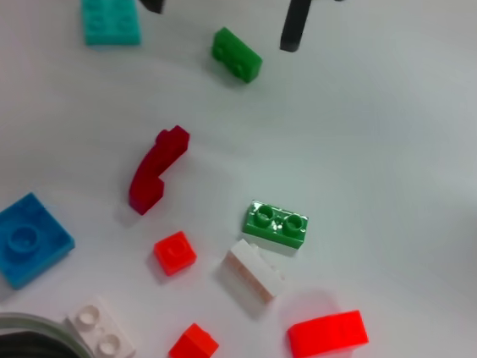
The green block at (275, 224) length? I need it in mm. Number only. 31
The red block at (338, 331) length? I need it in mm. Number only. 35
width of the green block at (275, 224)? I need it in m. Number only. 0.02
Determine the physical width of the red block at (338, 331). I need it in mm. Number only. 15
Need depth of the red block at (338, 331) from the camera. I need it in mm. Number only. 240
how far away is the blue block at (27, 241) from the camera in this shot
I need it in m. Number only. 0.24
